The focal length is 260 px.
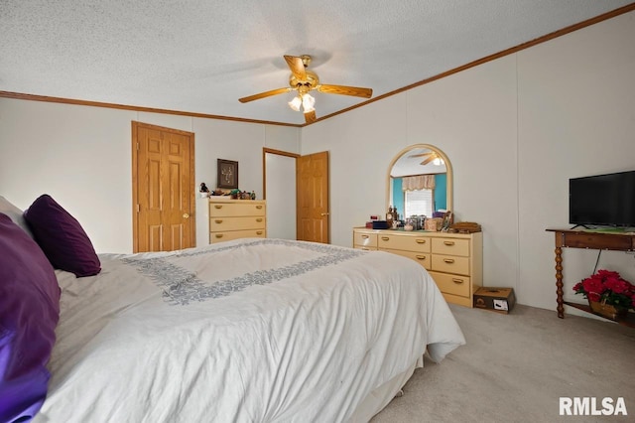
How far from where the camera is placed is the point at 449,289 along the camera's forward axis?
9.57ft

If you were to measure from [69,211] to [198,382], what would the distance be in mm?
3791

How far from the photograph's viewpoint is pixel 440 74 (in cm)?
334

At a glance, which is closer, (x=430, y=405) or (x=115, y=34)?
(x=430, y=405)

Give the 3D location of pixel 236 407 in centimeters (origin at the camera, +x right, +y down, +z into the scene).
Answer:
(-23, 56, 76)

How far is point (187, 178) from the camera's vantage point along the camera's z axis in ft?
13.2

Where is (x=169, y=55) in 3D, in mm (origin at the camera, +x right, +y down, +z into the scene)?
(-1463, -1541, 2600)

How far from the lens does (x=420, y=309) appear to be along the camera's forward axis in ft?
5.07

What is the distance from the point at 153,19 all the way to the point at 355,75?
81.5 inches

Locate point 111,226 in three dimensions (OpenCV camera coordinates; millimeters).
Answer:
(-2721, 203, 3484)

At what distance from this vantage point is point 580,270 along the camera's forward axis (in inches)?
98.5

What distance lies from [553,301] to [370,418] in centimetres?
248

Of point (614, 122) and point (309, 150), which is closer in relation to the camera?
point (614, 122)

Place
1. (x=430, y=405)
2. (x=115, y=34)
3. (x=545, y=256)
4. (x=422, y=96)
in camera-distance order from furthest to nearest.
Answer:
(x=422, y=96) → (x=545, y=256) → (x=115, y=34) → (x=430, y=405)

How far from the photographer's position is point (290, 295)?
1.04 metres

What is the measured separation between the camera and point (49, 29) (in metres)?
2.15

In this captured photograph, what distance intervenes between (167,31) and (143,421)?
9.08ft

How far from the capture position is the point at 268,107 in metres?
4.10

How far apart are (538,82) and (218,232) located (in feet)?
13.6

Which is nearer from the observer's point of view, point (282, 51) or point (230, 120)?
point (282, 51)

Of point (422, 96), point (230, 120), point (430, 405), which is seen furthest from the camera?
point (230, 120)

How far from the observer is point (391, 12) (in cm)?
214

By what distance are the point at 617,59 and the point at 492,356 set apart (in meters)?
2.80
